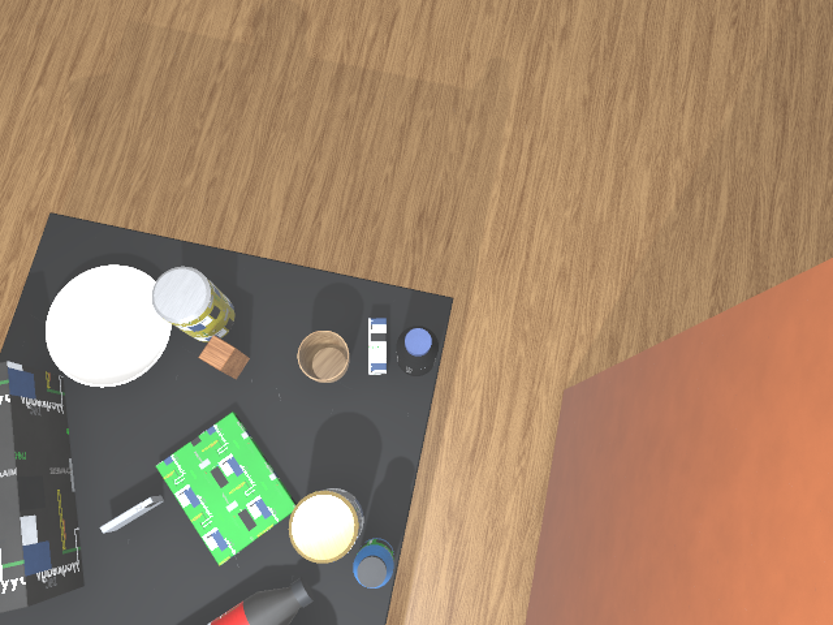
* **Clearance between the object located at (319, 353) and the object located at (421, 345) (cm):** 5.6cm
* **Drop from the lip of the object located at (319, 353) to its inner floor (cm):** 6.7cm
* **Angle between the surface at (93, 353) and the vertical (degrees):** 90°
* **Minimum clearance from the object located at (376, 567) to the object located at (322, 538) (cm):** 0.9cm
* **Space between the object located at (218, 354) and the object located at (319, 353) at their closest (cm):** 7.2cm
